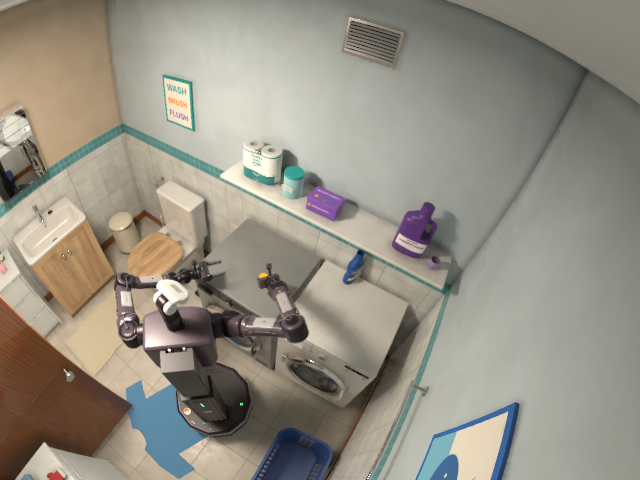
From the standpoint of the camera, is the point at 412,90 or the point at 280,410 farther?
the point at 280,410

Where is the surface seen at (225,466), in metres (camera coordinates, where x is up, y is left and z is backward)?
(-1.574, 0.657, -1.742)

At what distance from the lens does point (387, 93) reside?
1.196m

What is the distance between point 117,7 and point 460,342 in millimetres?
2860

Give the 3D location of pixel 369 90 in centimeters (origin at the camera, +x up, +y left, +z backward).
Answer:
(63.1, -20.9, -122.5)

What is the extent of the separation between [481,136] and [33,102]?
2733mm

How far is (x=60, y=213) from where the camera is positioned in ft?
6.435

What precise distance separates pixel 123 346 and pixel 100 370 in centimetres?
29.7

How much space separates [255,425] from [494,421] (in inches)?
76.58

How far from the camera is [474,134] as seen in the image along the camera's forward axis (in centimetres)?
111.7

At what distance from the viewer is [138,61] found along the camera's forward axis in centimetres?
174.1

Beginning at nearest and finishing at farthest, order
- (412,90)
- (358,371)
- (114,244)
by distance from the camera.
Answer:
(412,90)
(358,371)
(114,244)

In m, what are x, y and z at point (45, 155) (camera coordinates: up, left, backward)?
(0.647, 2.102, -1.721)

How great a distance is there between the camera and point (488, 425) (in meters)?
0.531

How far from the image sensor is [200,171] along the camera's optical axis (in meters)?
2.148

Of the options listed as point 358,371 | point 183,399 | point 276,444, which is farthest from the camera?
point 276,444

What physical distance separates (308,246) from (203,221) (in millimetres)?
943

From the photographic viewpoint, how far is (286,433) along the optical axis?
181.7 centimetres

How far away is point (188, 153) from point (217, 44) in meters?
0.900

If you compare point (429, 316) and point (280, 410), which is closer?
point (429, 316)

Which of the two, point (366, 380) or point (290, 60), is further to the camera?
point (366, 380)

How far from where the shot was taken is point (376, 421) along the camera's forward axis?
5.137 feet

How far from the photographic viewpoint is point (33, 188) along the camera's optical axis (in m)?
1.726
